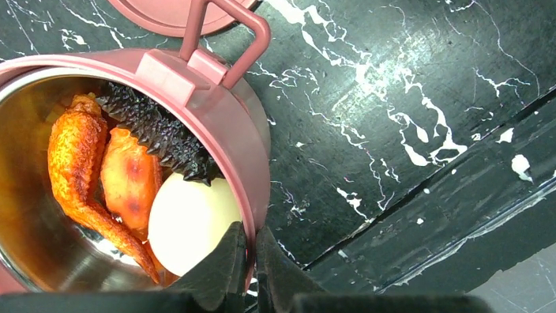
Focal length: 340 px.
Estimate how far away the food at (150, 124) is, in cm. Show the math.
Actual span ≈ 6.6 cm
Edge pixels: (106, 84), (211, 179)
Apparent span = √((211 − 106)² + (179 − 84)²) = 142 px
Distance = focal length × actual span ÷ apparent span = 340 × 6.6 ÷ 142 = 15.8 cm
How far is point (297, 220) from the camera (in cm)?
32.1
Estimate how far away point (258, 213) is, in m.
0.143
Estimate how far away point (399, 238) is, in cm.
32.1
